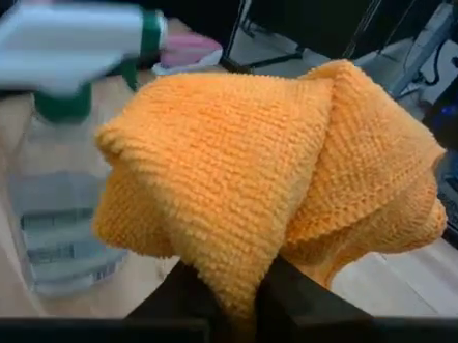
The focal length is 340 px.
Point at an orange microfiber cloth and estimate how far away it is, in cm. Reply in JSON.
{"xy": [273, 166], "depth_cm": 7.9}
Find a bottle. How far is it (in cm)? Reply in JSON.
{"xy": [56, 46], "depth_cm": 18.0}
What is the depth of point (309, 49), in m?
2.69
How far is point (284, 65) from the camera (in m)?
2.60
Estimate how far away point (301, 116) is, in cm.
8.4
